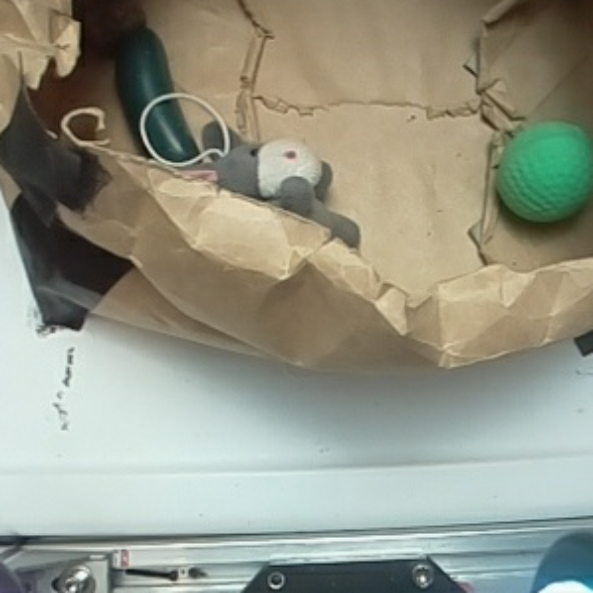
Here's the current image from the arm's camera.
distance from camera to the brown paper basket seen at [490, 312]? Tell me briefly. Maybe 19.0 centimetres.
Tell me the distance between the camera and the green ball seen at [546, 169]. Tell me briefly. Around 27.0 centimetres.
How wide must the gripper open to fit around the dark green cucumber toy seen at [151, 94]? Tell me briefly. About 2.4 centimetres, judging by the image.
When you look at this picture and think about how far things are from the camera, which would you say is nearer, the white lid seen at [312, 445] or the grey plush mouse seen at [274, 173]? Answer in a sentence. That would be the grey plush mouse.
